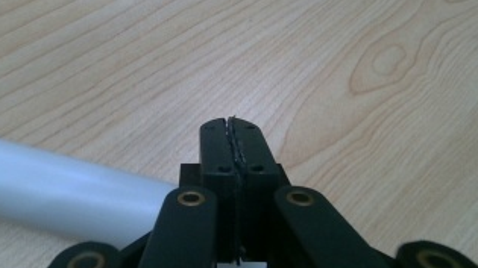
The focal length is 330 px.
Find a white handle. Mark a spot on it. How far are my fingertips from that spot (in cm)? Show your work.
Where the fingertips would meet: pixel (220, 149), depth: about 11.4 cm
White handle: pixel (25, 179), depth: about 10.8 cm
Ahead = object depth - fingertip depth = 10.8 - 11.4 = -0.6 cm
Right of the fingertips: about -6.5 cm
Down from the fingertips: about 1.0 cm
Distance = sqrt(ahead^2 + right^2 + down^2) = sqrt((-0.6)^2 + (-6.5)^2 + 1.0^2) = 6.6 cm
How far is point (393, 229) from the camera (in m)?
0.13
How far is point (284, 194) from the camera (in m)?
0.07
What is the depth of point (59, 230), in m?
0.10
